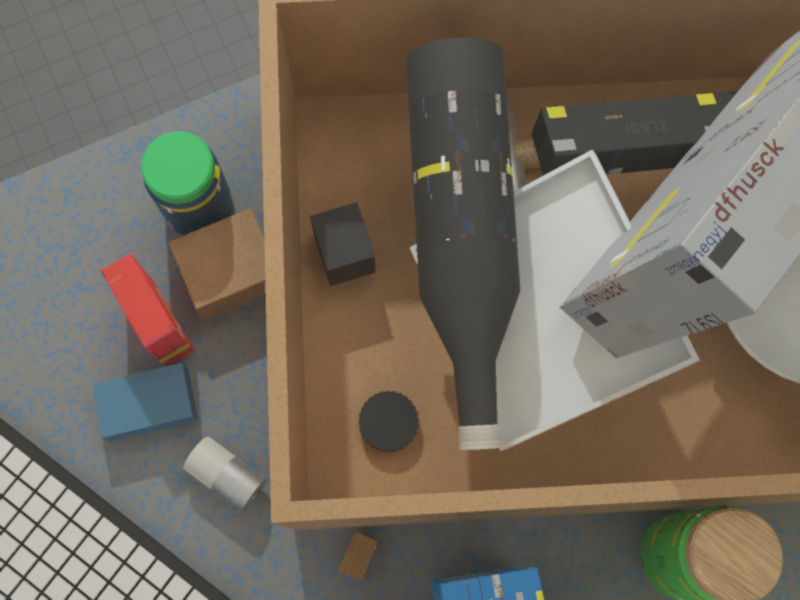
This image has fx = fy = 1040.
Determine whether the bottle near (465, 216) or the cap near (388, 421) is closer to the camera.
bottle
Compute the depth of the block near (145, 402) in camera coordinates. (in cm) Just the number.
85.4
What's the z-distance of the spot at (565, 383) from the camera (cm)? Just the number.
78.5
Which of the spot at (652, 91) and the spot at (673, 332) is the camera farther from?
spot at (652, 91)
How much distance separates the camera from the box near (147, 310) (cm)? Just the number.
81.6
